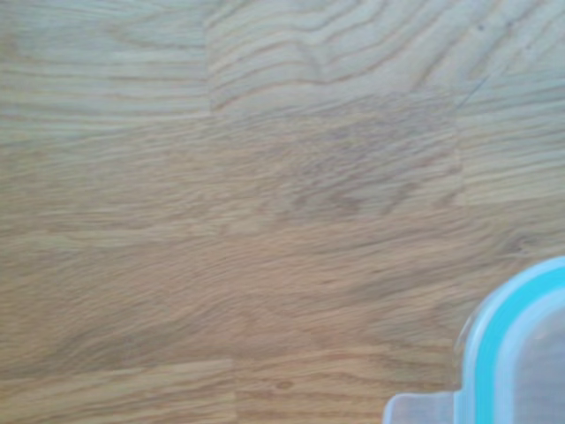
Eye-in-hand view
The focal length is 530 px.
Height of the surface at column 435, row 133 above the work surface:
0.0 cm
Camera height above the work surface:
21.5 cm
